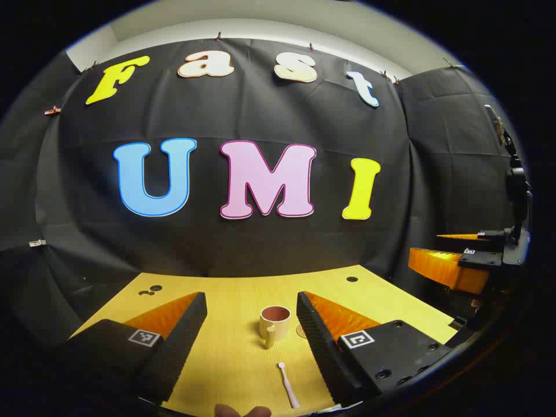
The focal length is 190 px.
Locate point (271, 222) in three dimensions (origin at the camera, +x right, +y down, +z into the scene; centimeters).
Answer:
(-2.5, 6.1, 70.1)

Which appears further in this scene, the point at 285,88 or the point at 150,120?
the point at 285,88

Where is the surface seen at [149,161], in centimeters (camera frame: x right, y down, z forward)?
(-44.2, -19.5, 51.5)

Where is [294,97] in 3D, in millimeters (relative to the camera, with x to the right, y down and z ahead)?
(82, -500, 617)

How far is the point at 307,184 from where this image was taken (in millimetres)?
703

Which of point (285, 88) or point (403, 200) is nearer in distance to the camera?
point (285, 88)

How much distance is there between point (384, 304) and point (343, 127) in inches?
31.52

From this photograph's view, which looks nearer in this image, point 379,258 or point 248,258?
point 248,258

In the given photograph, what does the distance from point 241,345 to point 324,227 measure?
585 millimetres

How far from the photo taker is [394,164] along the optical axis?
780mm

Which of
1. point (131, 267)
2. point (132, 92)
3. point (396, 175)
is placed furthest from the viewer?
point (396, 175)

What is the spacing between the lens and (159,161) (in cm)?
52.8

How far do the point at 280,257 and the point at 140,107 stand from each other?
898mm

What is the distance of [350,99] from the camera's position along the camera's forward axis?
0.667m

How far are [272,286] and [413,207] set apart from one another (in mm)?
848

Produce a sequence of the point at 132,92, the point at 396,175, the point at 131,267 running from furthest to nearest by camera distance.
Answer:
the point at 396,175, the point at 131,267, the point at 132,92

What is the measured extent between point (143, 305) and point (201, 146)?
0.667 meters

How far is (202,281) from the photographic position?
674mm

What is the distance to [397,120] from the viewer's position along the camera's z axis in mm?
744

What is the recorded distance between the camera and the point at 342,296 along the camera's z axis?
604mm

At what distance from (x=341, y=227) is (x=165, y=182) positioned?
28.92 inches

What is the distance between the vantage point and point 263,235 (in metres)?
0.707

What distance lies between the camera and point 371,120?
28.11 inches
